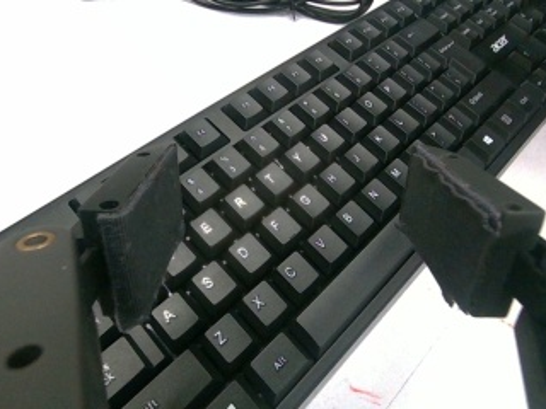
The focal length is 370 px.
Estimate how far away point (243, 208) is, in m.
0.16
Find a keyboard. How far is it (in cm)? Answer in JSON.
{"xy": [437, 74], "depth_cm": 22.6}
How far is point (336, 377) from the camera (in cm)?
15.2
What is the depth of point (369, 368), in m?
0.15
